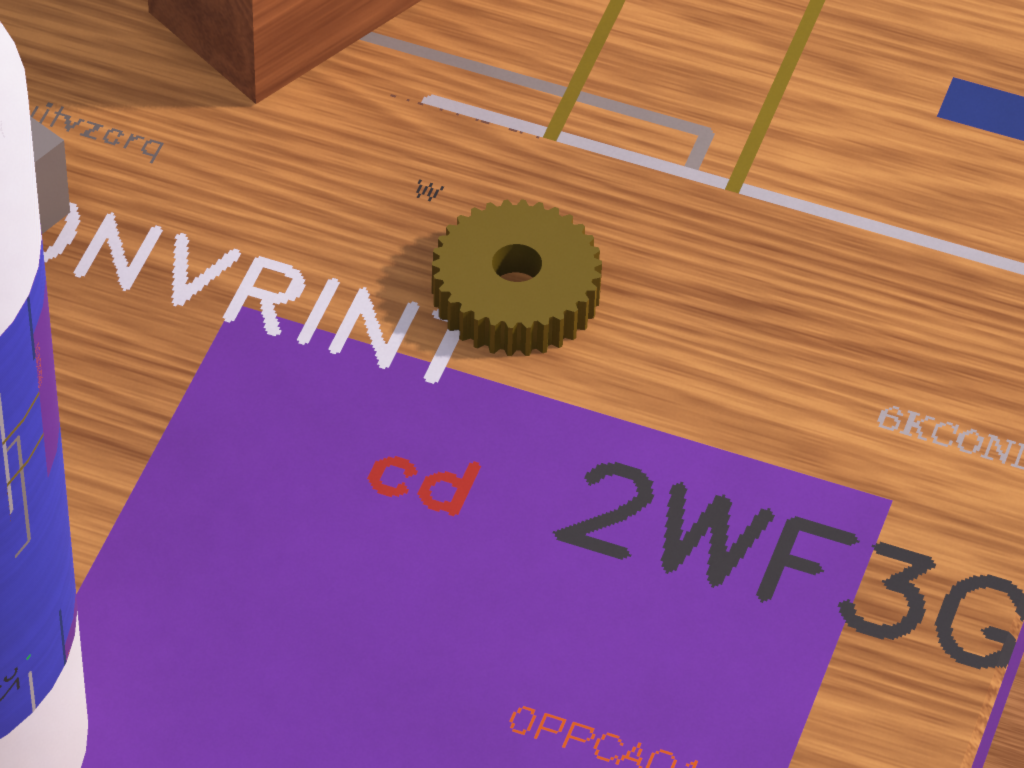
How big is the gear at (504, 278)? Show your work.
True size: about 3.7 cm
Opposite edges: (432, 278), (600, 278)
Size in the image = 600 - 432 = 168 px
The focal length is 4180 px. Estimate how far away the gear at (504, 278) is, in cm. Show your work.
Depth = focal length * true size / size in the image = 4180 * 3.7 / 168 = 92.1 cm
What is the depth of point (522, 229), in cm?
92.6
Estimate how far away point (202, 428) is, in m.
0.901
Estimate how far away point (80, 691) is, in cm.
83.2
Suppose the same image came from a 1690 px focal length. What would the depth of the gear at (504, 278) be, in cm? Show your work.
Depth = focal length * true size / size in the image = 1690 * 3.7 / 168 = 37.2 cm
